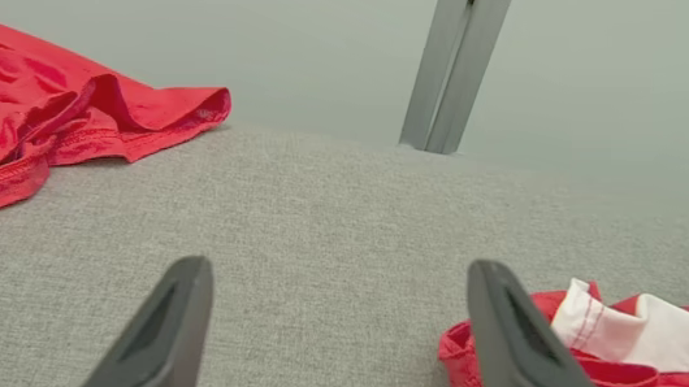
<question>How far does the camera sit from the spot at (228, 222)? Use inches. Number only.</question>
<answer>12.3</answer>
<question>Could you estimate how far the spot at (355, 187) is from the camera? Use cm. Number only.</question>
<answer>37.6</answer>
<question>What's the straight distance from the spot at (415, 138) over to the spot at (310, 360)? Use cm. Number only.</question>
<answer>55.8</answer>
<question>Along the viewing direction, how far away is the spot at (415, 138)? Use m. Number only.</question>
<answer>0.777</answer>
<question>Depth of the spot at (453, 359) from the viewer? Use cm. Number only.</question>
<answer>23.0</answer>
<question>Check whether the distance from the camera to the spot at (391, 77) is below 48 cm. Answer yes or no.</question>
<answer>no</answer>
